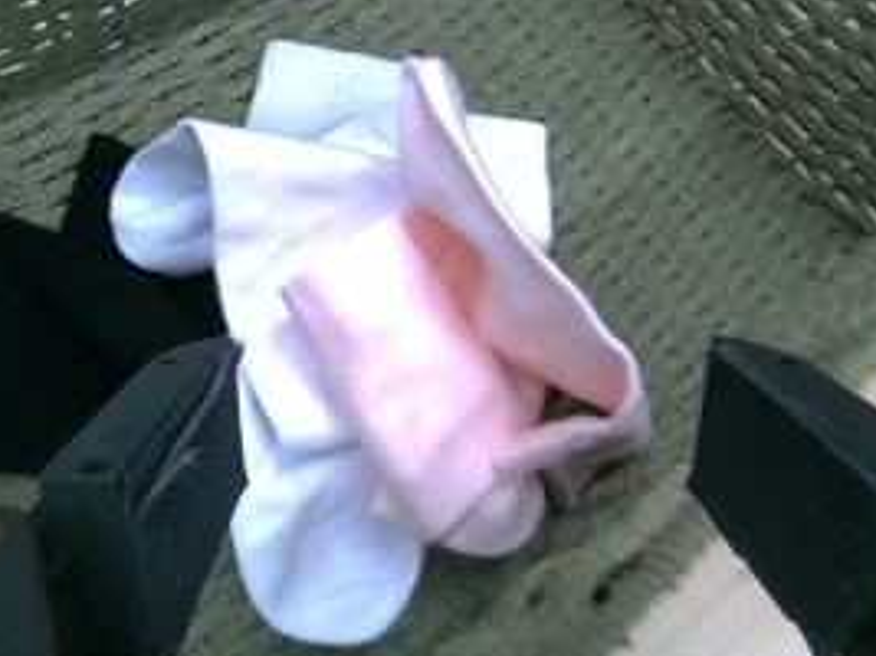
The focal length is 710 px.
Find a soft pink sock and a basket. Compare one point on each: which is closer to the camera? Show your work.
Soft pink sock: pixel (451, 323), depth ≈ 20.3 cm
Basket: pixel (818, 126), depth ≈ 29.9 cm
Compare the depths: 20.3 < 29.9
Closer: soft pink sock
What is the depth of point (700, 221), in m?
0.303
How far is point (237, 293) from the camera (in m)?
0.207
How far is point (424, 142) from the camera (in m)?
0.186
